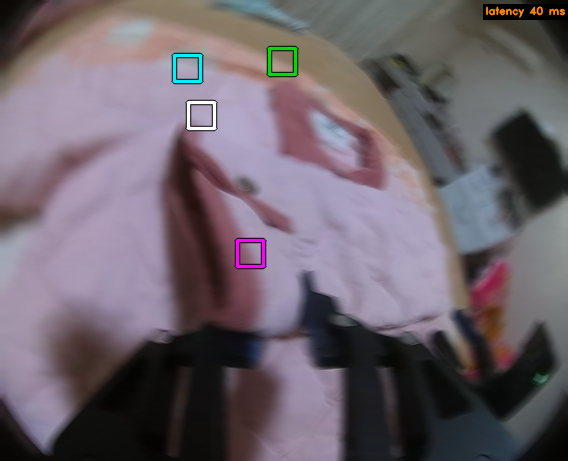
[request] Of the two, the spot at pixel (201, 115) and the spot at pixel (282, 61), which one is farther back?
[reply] the spot at pixel (282, 61)
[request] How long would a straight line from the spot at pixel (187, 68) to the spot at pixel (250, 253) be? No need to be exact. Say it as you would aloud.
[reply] thirty-one centimetres
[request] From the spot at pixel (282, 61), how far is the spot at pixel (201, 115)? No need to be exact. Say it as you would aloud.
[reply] thirty-eight centimetres
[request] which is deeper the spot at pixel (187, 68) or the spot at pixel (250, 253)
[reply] the spot at pixel (187, 68)
